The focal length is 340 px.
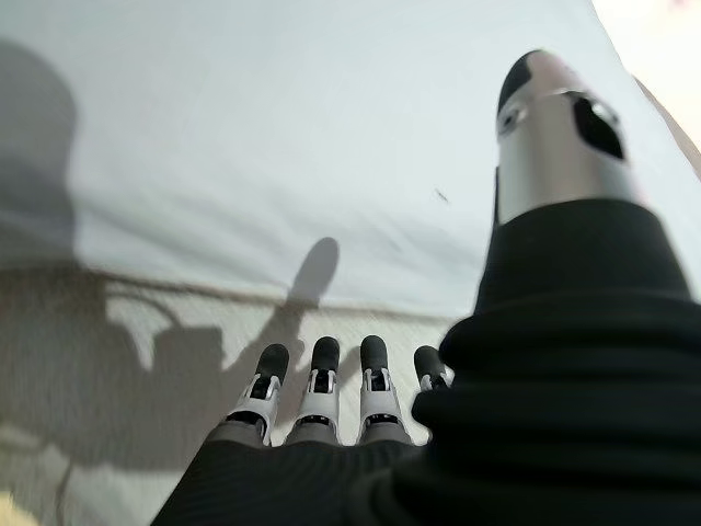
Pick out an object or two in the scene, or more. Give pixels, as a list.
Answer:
- hanging duvet (275, 164)

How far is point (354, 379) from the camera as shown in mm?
194

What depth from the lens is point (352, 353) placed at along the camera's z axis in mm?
194
